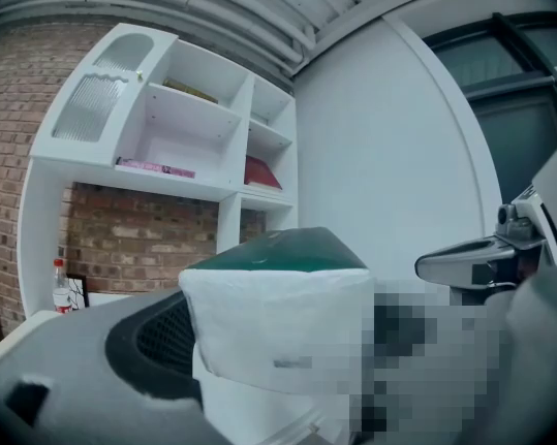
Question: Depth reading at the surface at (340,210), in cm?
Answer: Close to 91.3 centimeters.

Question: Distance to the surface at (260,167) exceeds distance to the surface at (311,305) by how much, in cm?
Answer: Roughly 70.7 centimeters.

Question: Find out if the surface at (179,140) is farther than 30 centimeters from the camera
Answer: yes

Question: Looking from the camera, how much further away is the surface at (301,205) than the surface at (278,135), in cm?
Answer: Close to 46.4 centimeters.

